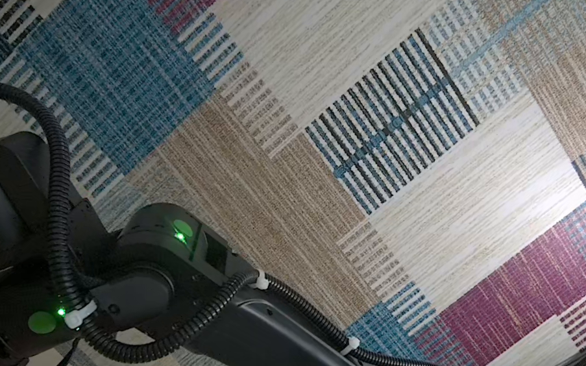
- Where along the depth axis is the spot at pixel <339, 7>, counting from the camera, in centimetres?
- ~65 centimetres
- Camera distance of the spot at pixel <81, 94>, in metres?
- ~0.71 metres
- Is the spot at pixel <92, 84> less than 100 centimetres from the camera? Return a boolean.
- true
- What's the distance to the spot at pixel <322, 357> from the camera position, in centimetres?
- ~31 centimetres
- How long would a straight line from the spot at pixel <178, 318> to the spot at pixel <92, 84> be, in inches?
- ~20 inches
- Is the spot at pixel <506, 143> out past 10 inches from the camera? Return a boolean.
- true
